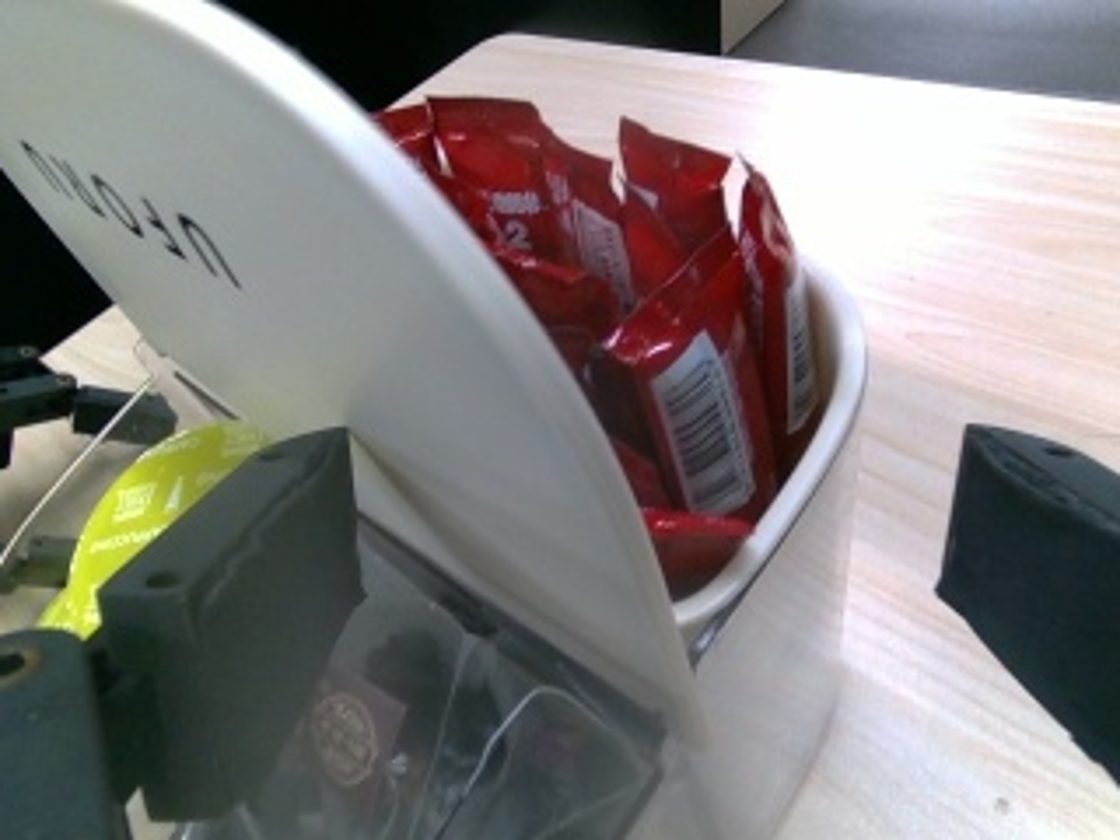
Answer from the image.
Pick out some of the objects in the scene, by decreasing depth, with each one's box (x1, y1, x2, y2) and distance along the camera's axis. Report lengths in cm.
1. red snack packet: [374, 105, 441, 175], 16.4 cm
2. red snack packet: [427, 98, 567, 262], 15.7 cm
3. red snack packet: [542, 136, 637, 312], 13.9 cm
4. red snack packet: [620, 119, 732, 252], 12.5 cm
5. red snack packet: [490, 245, 620, 385], 12.0 cm
6. red snack packet: [738, 164, 819, 476], 10.9 cm
7. red snack packet: [592, 259, 774, 522], 10.5 cm
8. red snack packet: [640, 508, 752, 598], 9.9 cm

